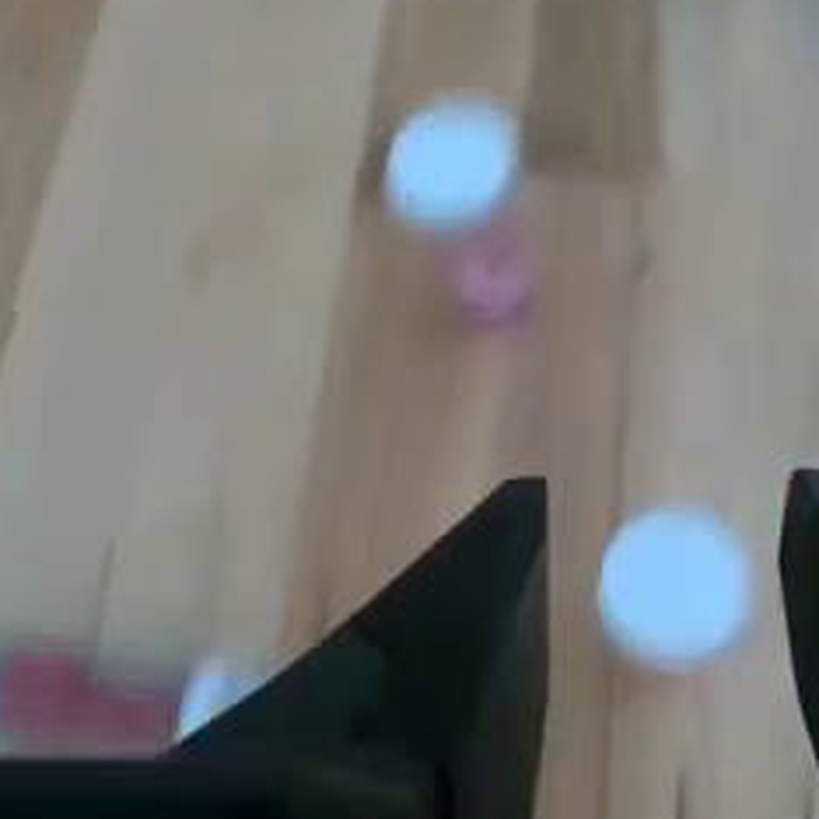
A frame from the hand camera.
Select right or left: which way should the white cap located at (673, 568) move to be centred horizontally in this photo?
A: right
B: left
Answer: B: left
Is the white cap located at (673, 568) wider than 6.2 cm in width?
A: No
B: Yes
Answer: A: No
